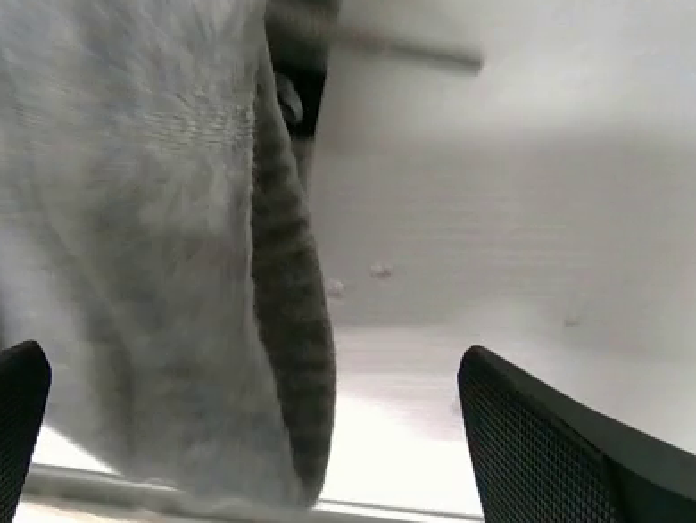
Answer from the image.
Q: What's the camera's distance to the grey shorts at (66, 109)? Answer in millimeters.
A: That's 187 mm.
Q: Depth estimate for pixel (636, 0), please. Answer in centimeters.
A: I'd estimate 14.7 cm.
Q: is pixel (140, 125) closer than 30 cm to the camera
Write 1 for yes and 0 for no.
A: 1
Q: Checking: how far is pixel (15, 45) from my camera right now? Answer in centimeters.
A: Around 18.0 cm.
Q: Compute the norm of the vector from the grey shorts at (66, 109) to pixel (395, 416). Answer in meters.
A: That's roughly 0.140 m.
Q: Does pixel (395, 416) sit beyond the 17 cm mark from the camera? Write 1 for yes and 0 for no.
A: 1
